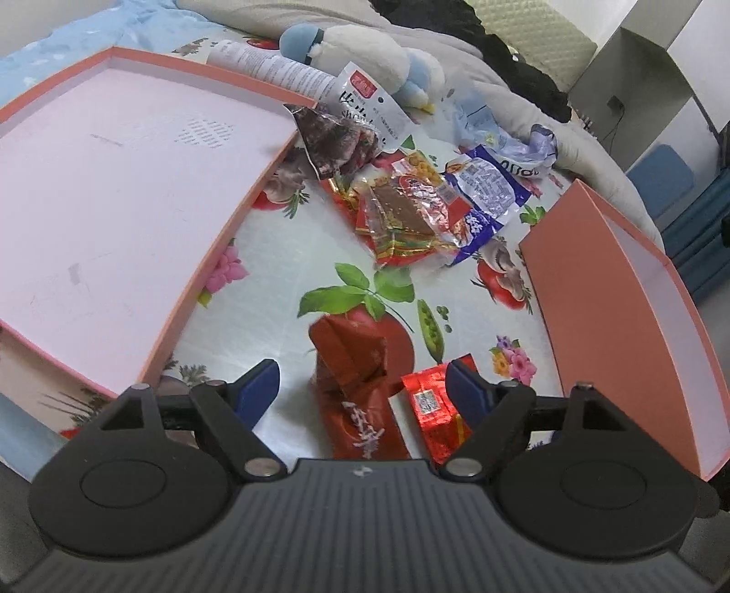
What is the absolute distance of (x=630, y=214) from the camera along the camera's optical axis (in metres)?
0.719

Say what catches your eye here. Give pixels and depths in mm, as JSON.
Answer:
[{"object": "dark red snack pouch", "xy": [356, 388], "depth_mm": 155}, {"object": "shiny red foil packet", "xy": [431, 405], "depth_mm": 196}, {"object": "plush toy", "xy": [365, 54], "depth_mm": 345}, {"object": "pink box lid", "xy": [114, 205], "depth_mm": 196}]

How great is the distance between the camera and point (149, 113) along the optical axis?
0.264 m

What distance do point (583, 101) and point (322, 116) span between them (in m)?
2.139

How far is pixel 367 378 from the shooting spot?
0.511 ft

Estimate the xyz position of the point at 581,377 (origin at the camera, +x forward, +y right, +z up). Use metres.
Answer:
(0.258, 0.199, -0.083)

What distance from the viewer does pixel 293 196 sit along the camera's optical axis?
0.914ft

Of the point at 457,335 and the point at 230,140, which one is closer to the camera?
the point at 457,335

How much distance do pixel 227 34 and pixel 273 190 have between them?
1.460 ft

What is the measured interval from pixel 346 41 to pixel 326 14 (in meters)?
0.262

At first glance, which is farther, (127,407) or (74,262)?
(74,262)

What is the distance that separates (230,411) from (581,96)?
2329mm

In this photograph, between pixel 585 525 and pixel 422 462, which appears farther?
pixel 422 462

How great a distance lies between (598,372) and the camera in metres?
0.241

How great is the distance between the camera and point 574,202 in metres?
0.315

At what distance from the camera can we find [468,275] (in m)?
0.316

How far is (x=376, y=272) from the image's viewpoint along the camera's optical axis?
266mm

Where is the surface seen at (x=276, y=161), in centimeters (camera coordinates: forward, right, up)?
(25.2, -7.0, 9.9)
